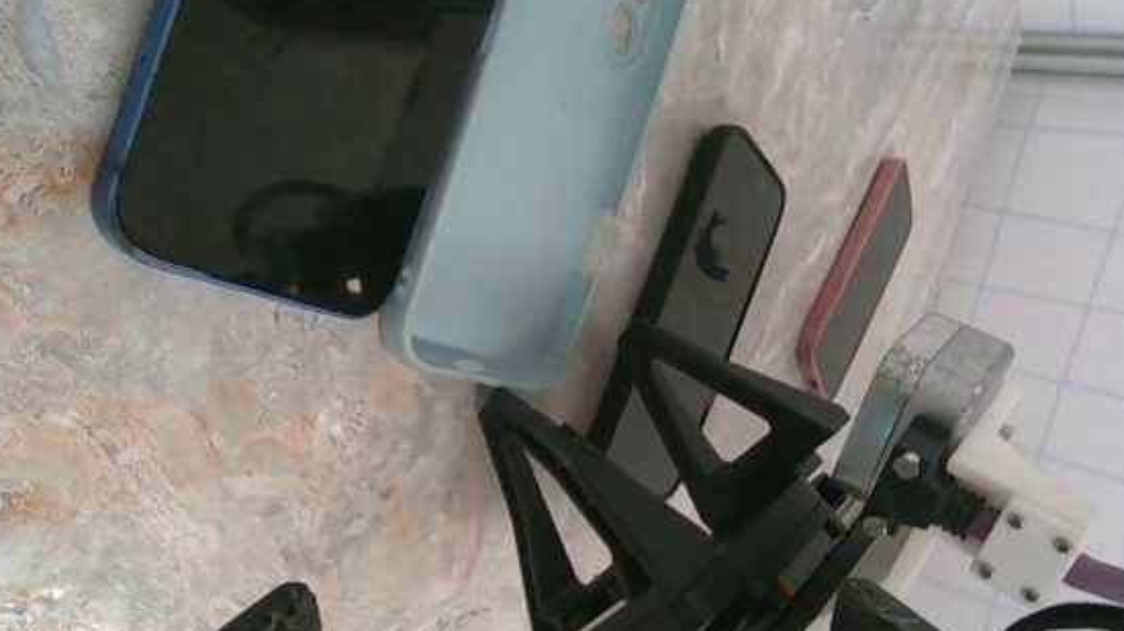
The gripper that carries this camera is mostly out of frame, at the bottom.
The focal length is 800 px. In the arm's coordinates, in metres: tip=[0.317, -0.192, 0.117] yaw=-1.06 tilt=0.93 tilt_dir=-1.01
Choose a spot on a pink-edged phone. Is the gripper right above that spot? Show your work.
Pink-edged phone: pixel (857, 276)
Where the gripper would land: (120, 380)
Offset right in the picture ≈ 0.404 m
Offset up in the picture ≈ -0.095 m (measured parallel to the ground, though from here the point appears above the landing spot)
Picture right, in the arm's axes = (cos(yaw), sin(yaw)) = (cos(-1.06), sin(-1.06)) = (0.489, -0.872)
Picture up, in the arm's axes = (-sin(yaw), cos(yaw)) = (0.872, 0.489)
Move = offset right × picture right + offset up × picture up = 0.404 × (0.489, -0.872) + (-0.095) × (0.872, 0.489) = (0.115, -0.399) m
Target = tip + move = (0.317, -0.192) + (0.115, -0.399) = (0.432, -0.591) m
Distance to move = √(0.115² + (-0.399)²) = 0.415 m
Lined up (within 0.02 m)? 0.415 ≥ 0.02, so no
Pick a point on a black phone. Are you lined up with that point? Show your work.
Black phone: pixel (710, 256)
Where the gripper would land: (120, 380)
Offset right in the picture ≈ 0.218 m
Offset up in the picture ≈ -0.032 m (measured parallel to the ground, though from here the point appears above the landing spot)
Picture right, in the arm's axes = (cos(yaw), sin(yaw)) = (cos(-1.06), sin(-1.06)) = (0.489, -0.872)
Picture up, in the arm's axes = (-sin(yaw), cos(yaw)) = (0.872, 0.489)
Move = offset right × picture right + offset up × picture up = 0.218 × (0.489, -0.872) + (-0.032) × (0.872, 0.489) = (0.079, -0.206) m
Target = tip + move = (0.317, -0.192) + (0.079, -0.206) = (0.396, -0.398) m
Distance to move = √(0.079² + (-0.206)²) = 0.221 m
Lined up (within 0.02 m)? 0.221 ≥ 0.02, so no
